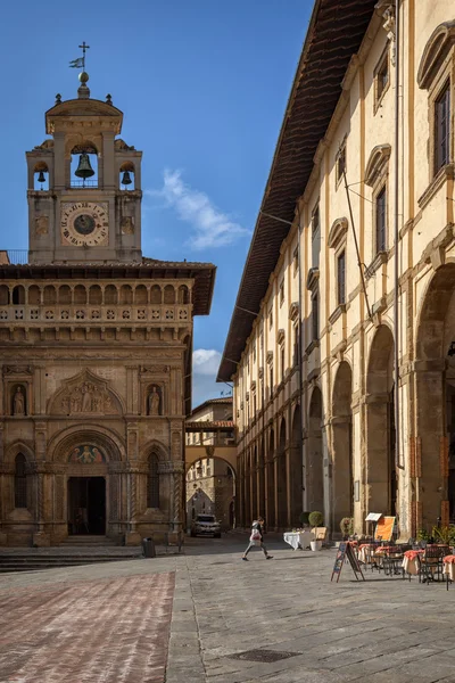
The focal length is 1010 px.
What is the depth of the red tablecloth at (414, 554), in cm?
1764.1
